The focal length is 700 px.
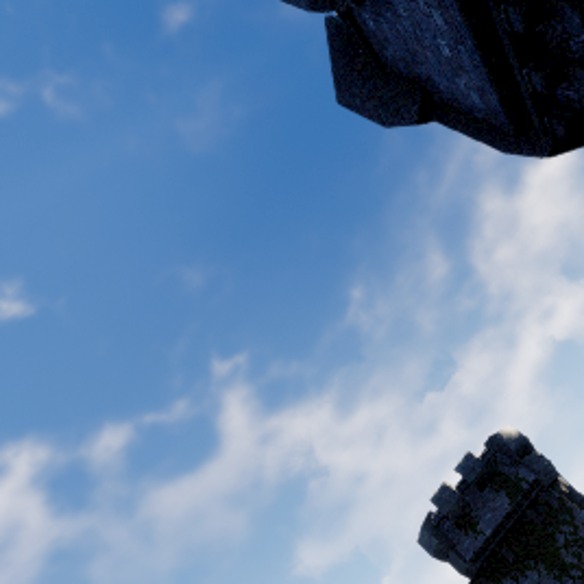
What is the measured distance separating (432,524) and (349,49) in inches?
1238

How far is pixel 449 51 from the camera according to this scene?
28.7 ft

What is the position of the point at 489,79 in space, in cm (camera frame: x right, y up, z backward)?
(236, 247, -852)

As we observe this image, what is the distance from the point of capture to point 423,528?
36.7m

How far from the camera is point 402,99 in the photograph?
10605 millimetres

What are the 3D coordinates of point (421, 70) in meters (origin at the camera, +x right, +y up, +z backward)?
(1.81, 2.97, -9.87)

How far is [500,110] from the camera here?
29.7 ft

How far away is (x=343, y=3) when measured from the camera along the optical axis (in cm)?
880

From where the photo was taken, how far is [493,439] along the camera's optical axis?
121 ft

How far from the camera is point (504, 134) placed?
964 centimetres

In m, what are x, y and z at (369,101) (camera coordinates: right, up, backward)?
(1.23, 2.89, -11.15)

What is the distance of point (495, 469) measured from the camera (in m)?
36.6

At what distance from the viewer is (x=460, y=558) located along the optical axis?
116 ft
